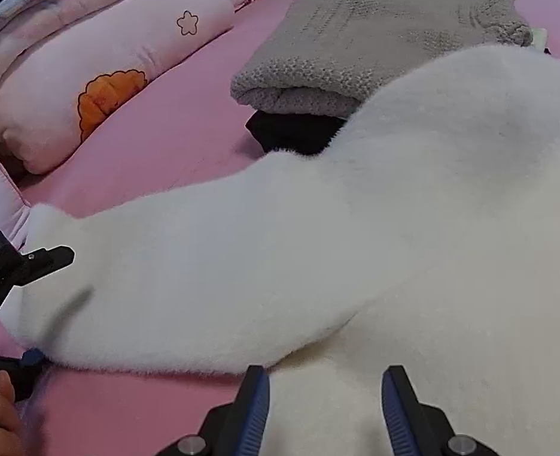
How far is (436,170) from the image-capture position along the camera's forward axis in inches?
8.71

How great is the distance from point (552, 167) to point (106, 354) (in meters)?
0.34

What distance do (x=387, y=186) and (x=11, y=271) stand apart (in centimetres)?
26.7

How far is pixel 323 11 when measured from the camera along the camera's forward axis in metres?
0.33

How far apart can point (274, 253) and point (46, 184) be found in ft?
1.67

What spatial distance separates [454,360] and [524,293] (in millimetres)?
54

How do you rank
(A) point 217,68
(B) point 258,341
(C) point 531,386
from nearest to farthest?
1. (C) point 531,386
2. (B) point 258,341
3. (A) point 217,68

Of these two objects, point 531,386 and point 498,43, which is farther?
point 498,43

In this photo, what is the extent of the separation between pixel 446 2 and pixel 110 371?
0.46m

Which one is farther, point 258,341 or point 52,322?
point 52,322

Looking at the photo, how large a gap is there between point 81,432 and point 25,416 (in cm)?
8.1

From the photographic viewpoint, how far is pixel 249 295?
0.22m

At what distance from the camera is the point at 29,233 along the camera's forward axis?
34.6cm

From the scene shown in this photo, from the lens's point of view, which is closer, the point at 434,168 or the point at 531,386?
the point at 531,386

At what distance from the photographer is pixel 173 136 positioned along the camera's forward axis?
0.45 m

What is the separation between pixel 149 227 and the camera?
0.31m

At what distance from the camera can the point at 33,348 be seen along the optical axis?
0.863 feet

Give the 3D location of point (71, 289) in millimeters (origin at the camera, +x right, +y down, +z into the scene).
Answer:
(-190, 48, 289)

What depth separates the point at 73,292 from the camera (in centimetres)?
28.5

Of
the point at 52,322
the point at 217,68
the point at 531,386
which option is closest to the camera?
the point at 531,386

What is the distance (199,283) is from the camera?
0.24 m

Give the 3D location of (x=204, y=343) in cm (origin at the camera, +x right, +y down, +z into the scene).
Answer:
(-4.5, 6.6, 20.4)

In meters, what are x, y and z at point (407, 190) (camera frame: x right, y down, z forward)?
(0.080, -0.025, 0.224)
